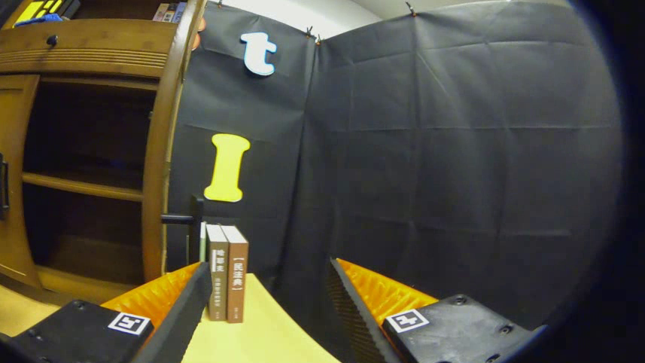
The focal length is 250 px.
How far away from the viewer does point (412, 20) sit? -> 71.8 centimeters
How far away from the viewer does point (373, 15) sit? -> 192.2 centimeters
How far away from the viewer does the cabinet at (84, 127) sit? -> 44.9 centimeters
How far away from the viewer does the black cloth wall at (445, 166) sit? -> 67.1 centimeters
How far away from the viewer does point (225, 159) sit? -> 95.7 centimeters
